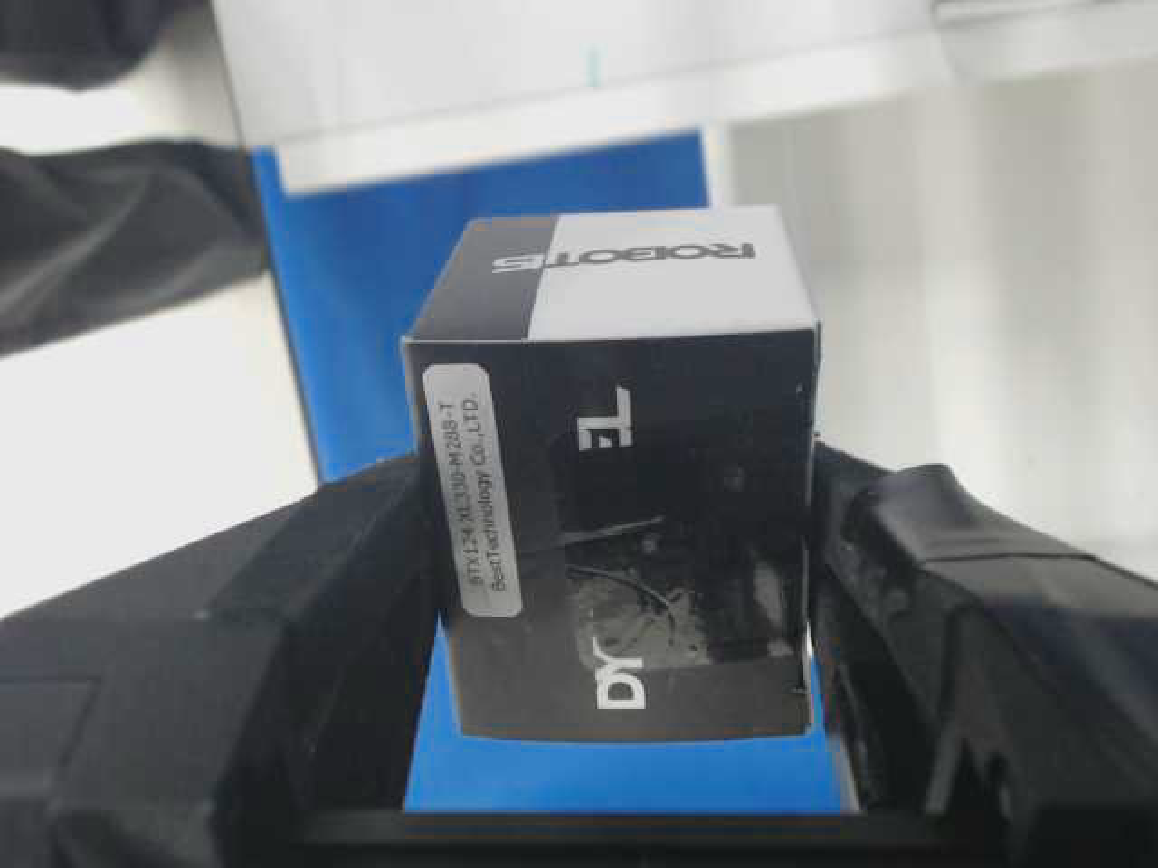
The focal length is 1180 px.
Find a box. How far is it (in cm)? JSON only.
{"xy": [612, 366], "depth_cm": 12.8}
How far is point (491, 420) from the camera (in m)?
0.133
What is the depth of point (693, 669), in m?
0.148
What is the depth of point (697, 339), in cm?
12.6
